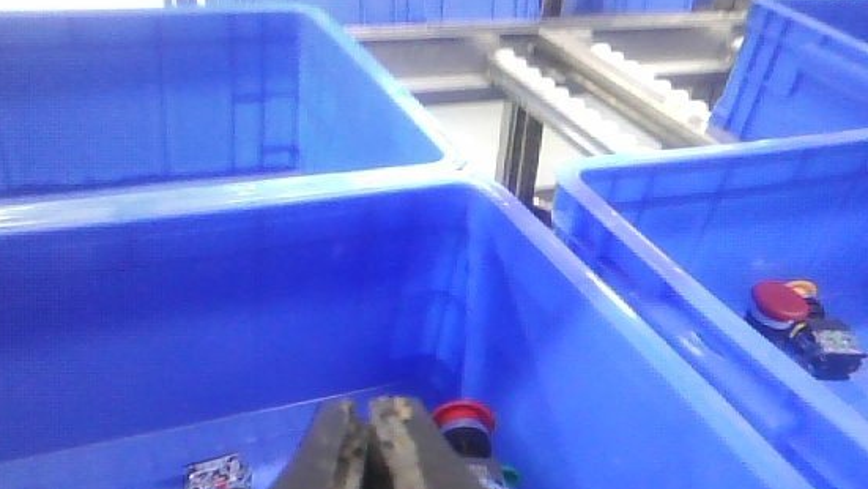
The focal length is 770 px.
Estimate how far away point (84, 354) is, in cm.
42.2
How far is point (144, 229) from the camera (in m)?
0.391
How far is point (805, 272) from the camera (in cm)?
63.3
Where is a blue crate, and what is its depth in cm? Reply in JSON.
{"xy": [29, 101], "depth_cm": 64.3}
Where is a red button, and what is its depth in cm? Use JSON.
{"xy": [775, 298], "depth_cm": 53.9}
